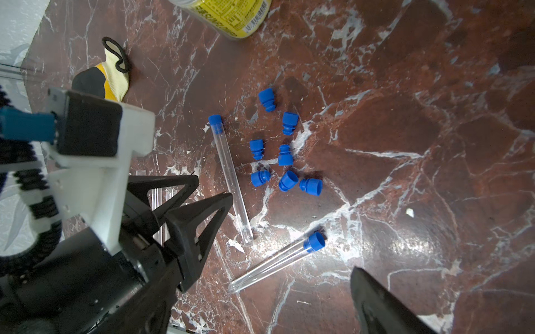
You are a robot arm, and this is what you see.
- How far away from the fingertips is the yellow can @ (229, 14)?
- My estimate: 204 mm.
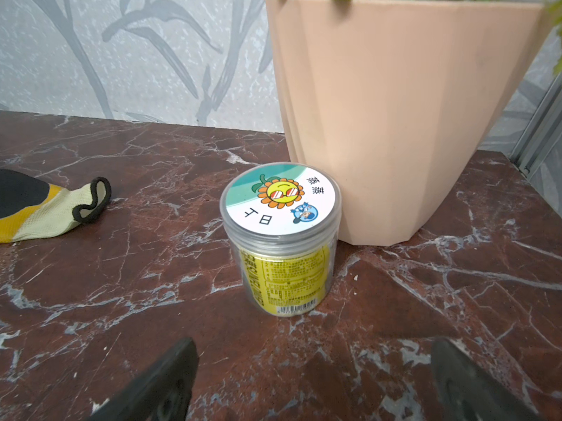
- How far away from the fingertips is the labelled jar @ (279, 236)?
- My estimate: 60 mm.
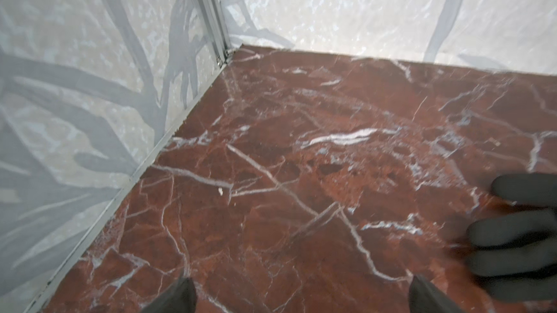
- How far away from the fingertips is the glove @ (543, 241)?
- My estimate: 195 mm.
